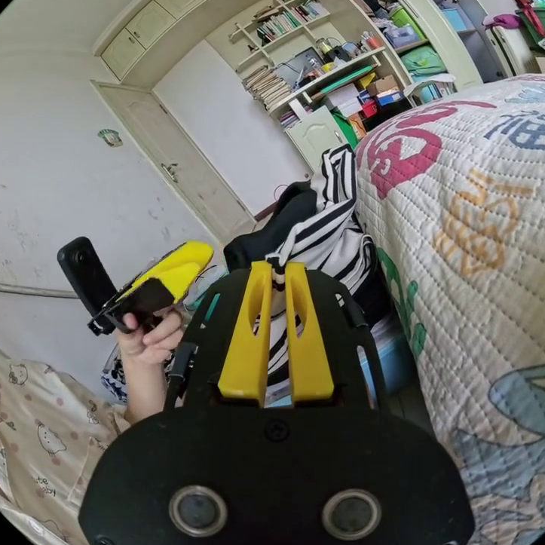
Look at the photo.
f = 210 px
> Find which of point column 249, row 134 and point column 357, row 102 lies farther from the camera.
That would be point column 249, row 134.
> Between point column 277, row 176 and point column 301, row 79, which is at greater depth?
I think point column 277, row 176.
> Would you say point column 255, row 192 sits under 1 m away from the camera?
no
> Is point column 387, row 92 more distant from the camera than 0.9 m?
yes
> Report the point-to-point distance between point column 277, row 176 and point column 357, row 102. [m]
Straight line: 1.11 m.
